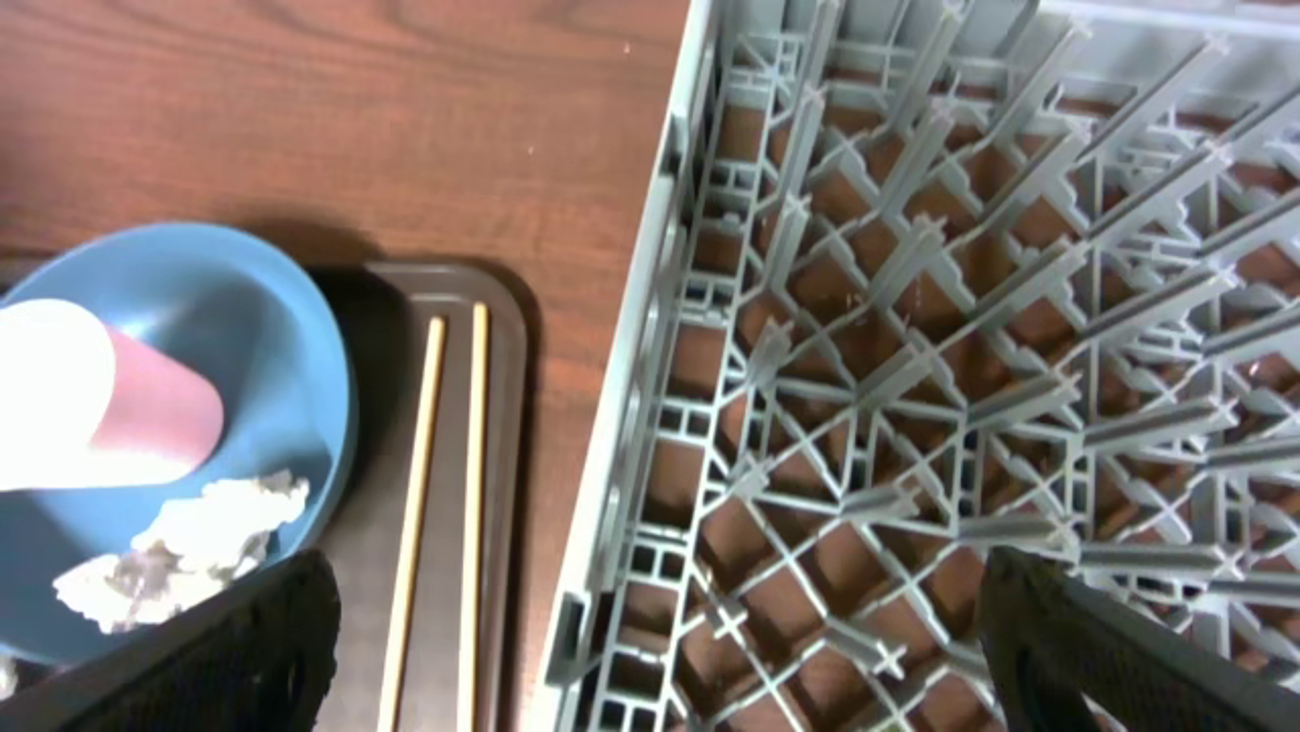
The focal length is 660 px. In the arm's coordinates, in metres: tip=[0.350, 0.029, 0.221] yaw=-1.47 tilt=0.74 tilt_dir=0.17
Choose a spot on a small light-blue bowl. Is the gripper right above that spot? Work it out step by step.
Small light-blue bowl: at (191, 285)
Going straight down, the gripper lands at: (674, 583)
Gap right in the picture ≈ -0.253 m
Gap up in the picture ≈ 0.146 m
Picture right, in the arm's axes = (cos(yaw), sin(yaw)) = (cos(-1.47), sin(-1.47)) = (0.101, -0.995)
Picture up, in the arm's axes = (-sin(yaw), cos(yaw)) = (0.995, 0.101)
Move = gap right × picture right + gap up × picture up = -0.253 × (0.101, -0.995) + 0.146 × (0.995, 0.101) = (0.120, 0.266) m
New position = tip + move = (0.350, 0.029) + (0.120, 0.266) = (0.470, 0.295) m
Distance to move = √(0.120² + 0.266²) = 0.292 m
Lined up (within 0.02 m)? 0.292 ≥ 0.02, so no
